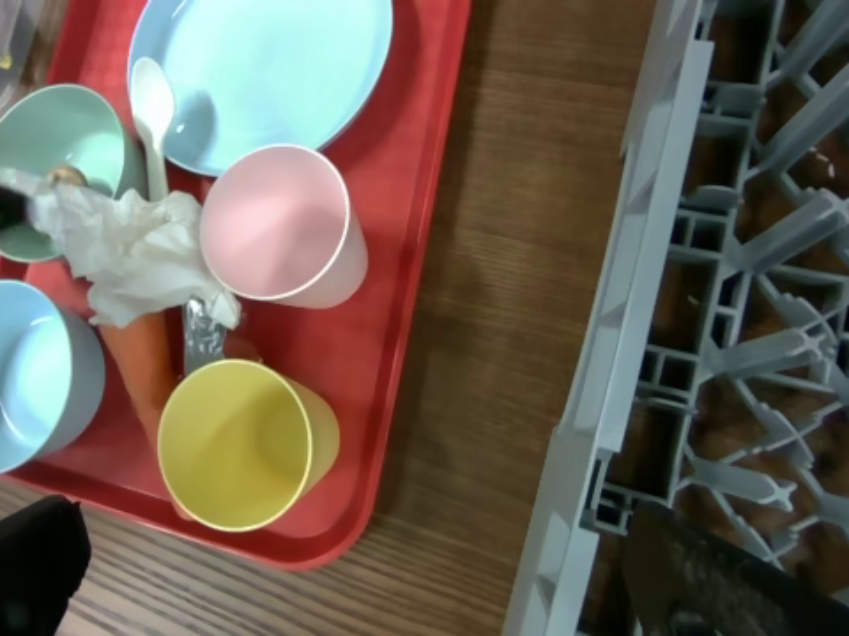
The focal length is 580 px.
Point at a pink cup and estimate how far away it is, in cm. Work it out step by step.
Location: (282, 235)
Endpoints: (206, 257), (350, 209)
Size in pixels = sqrt((350 - 206)^2 + (257 - 209)^2) = 152 px
Actual size ≈ 7.8 cm
Depth = focal length * actual size / size in pixels = 580 * 7.8 / 152 = 29.8 cm
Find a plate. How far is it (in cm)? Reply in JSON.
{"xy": [271, 62], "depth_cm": 38.3}
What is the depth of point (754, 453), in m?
0.260
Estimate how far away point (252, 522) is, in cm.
25.5
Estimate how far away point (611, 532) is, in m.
0.280
